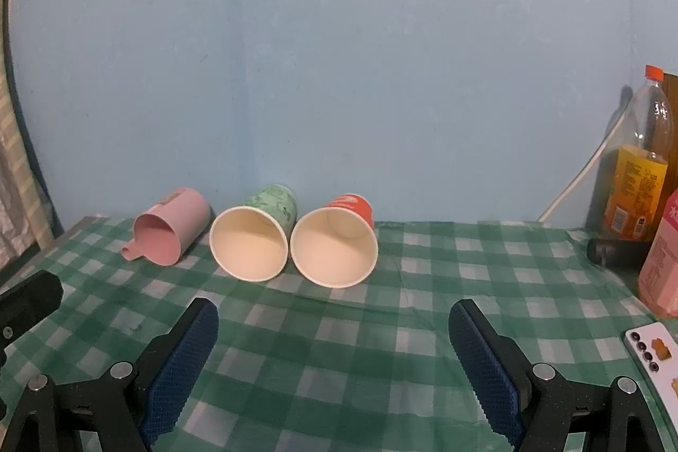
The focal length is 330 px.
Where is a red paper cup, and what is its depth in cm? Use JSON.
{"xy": [335, 243], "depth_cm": 35.8}
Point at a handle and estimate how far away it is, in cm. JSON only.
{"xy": [132, 250], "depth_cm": 36.4}
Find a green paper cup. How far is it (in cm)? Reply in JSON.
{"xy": [256, 239], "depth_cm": 38.7}
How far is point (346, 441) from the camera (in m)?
0.18
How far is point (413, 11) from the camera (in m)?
0.32
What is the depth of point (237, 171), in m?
0.43
